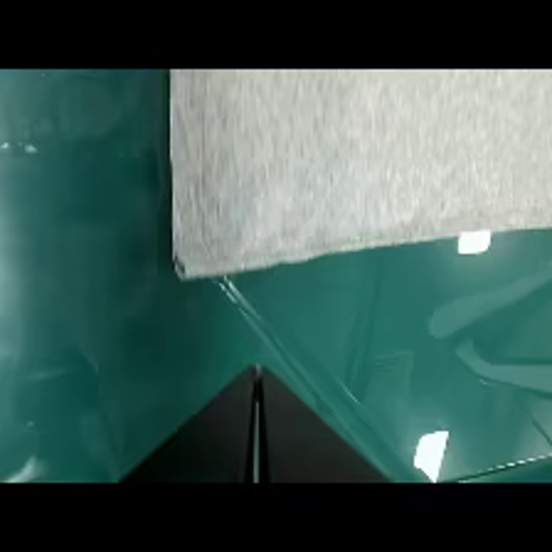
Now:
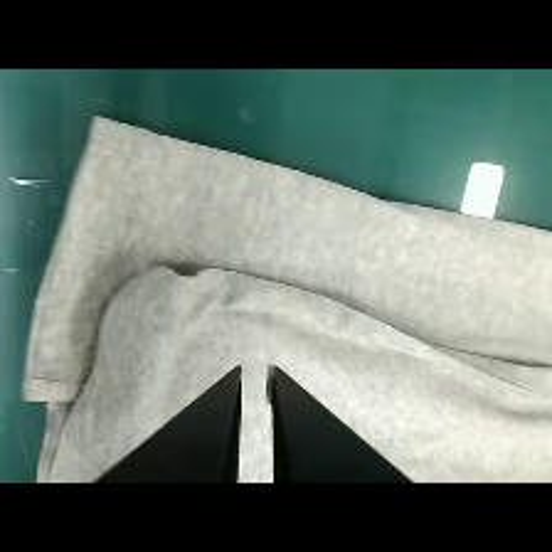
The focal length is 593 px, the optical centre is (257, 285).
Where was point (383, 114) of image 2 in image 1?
out of view
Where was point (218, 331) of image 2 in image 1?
out of view
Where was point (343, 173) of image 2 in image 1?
out of view
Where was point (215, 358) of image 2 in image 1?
out of view
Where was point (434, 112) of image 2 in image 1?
out of view
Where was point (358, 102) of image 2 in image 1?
out of view
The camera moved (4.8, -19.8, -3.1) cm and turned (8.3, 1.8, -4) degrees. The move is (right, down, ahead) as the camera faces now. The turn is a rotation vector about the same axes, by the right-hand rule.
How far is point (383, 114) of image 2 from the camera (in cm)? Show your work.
In image 1: out of view, so can't triangulate
Depth by eye ≈ 28.3 cm
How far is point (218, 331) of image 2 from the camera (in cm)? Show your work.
In image 1: out of view, so can't triangulate
Depth by eye ≈ 27.6 cm
